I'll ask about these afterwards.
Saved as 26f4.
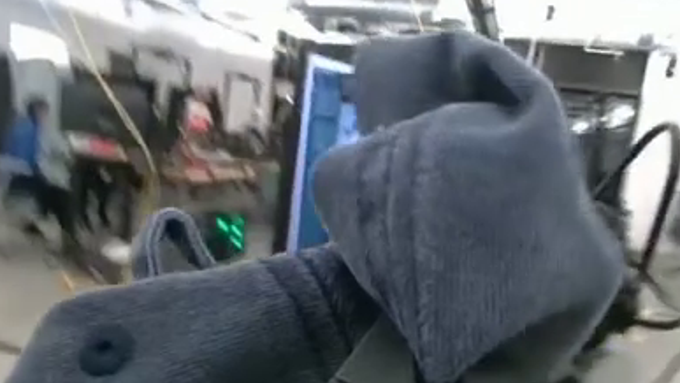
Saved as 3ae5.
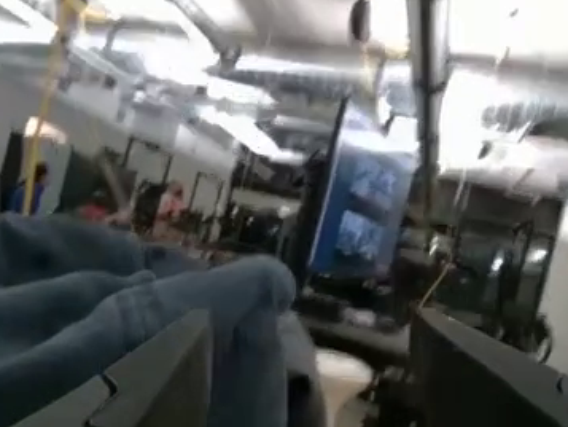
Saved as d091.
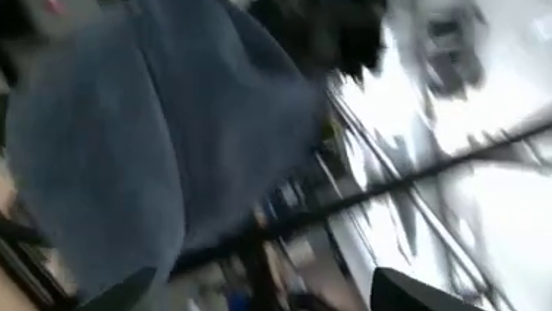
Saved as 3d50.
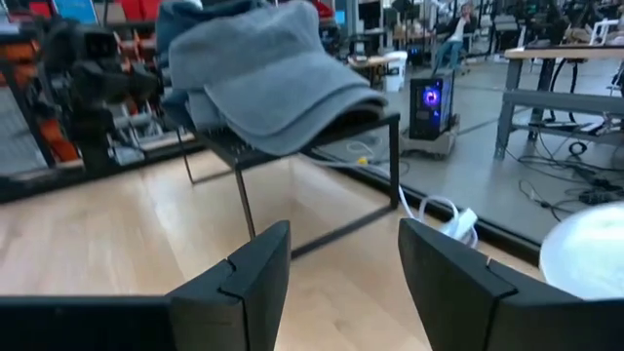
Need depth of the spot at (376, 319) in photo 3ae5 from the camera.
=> Somewhere near 60.1 inches.
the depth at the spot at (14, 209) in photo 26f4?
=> It's 193.8 inches away.
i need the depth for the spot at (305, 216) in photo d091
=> Roughly 32.7 inches from the viewpoint.
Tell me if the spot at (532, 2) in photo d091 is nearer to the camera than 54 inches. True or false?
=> false
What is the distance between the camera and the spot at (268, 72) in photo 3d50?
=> Roughly 12.6 inches from the viewpoint.
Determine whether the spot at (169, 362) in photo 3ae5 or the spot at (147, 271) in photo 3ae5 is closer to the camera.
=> Looks like the spot at (169, 362) in photo 3ae5.
